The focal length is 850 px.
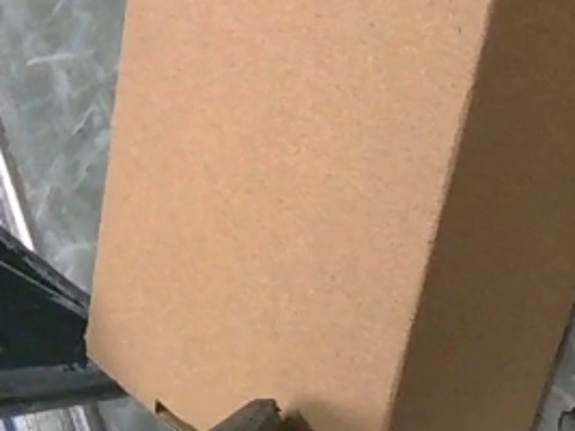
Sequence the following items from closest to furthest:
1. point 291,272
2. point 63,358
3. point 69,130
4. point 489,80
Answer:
point 489,80, point 291,272, point 63,358, point 69,130

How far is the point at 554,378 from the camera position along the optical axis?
0.166 metres

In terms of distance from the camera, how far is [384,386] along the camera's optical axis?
0.135 m

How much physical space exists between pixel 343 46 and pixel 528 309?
0.184 ft

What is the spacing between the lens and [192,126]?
0.551 ft

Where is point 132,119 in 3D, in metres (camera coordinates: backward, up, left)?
(-0.183, 0.019, 0.030)

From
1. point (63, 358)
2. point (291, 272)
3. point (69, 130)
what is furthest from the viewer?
point (69, 130)

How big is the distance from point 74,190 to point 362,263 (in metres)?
0.207

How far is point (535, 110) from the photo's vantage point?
13.1cm

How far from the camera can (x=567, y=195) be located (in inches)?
5.68

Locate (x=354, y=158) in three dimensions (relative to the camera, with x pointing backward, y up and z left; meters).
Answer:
(-0.137, 0.009, -0.011)

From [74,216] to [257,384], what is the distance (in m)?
0.185

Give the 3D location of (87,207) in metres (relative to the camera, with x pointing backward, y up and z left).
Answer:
(-0.317, 0.002, 0.068)

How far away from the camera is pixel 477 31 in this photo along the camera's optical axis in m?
0.119

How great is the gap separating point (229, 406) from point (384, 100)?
0.067 metres

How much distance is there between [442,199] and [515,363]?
0.045 m

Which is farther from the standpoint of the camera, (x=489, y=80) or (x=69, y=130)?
(x=69, y=130)

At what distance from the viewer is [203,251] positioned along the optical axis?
0.167m

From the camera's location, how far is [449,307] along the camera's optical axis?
0.134 m

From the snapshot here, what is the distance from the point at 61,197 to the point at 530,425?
0.708 feet

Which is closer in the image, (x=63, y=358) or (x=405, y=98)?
(x=405, y=98)

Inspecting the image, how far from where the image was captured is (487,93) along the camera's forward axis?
122 mm
